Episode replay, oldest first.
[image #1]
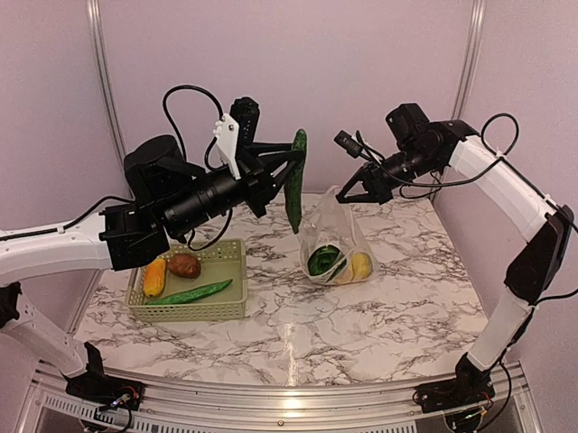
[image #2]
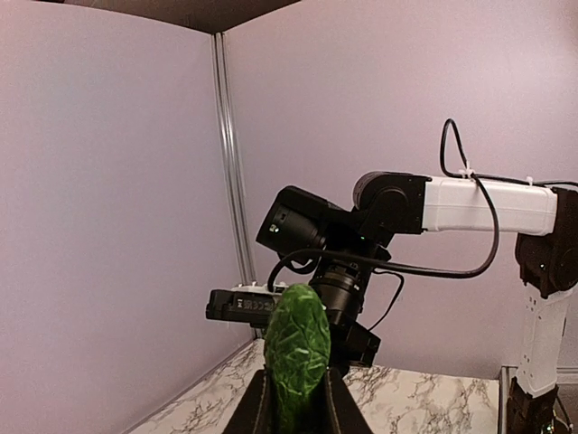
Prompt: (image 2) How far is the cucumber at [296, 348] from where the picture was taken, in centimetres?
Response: 7.8cm.

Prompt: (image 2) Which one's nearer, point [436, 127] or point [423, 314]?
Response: Point [436, 127].

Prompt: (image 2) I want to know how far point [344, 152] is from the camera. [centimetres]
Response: 68.4cm.

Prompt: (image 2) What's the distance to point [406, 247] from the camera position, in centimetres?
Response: 65.8cm.

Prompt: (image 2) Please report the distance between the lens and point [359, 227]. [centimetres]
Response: 28.4cm.

